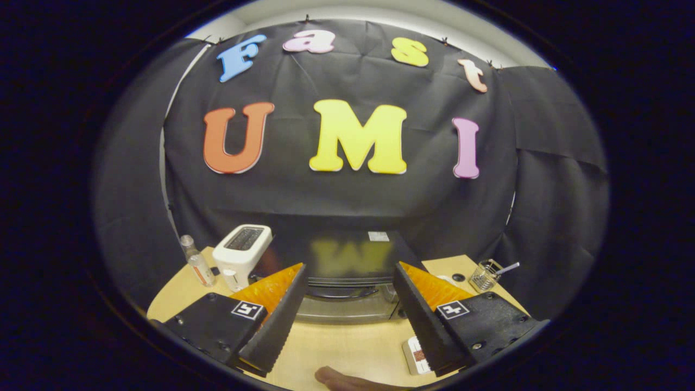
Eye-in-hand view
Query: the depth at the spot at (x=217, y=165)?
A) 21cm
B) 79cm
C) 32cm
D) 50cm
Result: D)
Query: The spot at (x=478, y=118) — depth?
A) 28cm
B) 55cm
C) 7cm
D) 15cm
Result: B)
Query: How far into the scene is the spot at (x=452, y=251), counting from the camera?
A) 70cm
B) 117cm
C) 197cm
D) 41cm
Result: A)
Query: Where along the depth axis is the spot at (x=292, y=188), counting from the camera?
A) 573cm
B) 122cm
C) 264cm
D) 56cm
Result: D)
